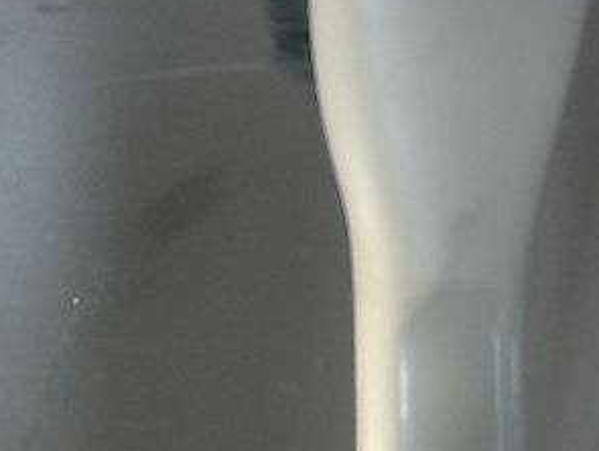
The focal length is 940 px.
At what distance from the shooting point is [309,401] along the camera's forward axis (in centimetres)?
30.8

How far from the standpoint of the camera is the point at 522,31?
12.7 cm

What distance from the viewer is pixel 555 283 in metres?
0.297

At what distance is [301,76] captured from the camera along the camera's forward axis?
27.3 centimetres

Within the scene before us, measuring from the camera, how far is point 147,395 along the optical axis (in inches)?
12.11

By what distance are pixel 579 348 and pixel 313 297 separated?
88 mm

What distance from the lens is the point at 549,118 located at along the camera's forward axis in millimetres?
134

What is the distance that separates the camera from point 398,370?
0.435 ft

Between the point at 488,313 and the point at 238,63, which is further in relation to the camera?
the point at 238,63

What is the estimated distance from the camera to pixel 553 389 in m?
0.306

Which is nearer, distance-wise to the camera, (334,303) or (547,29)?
(547,29)

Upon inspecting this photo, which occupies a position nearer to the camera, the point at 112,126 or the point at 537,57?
the point at 537,57

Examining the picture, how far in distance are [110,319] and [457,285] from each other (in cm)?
18.9

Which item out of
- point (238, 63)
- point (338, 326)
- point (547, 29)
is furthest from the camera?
point (338, 326)

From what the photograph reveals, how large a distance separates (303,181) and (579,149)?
8.6 cm

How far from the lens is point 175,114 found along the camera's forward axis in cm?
28.4

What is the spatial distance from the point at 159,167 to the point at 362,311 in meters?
0.163

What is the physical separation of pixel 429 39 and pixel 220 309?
187 millimetres

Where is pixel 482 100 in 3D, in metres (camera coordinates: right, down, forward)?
(0.025, -0.017, 0.128)

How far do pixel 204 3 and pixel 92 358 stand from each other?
0.384ft

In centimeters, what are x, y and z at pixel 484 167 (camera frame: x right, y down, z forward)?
(2.6, -0.8, 13.0)

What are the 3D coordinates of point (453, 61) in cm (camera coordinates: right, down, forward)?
(2.1, -2.2, 12.6)

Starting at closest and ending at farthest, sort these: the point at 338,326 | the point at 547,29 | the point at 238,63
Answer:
1. the point at 547,29
2. the point at 238,63
3. the point at 338,326
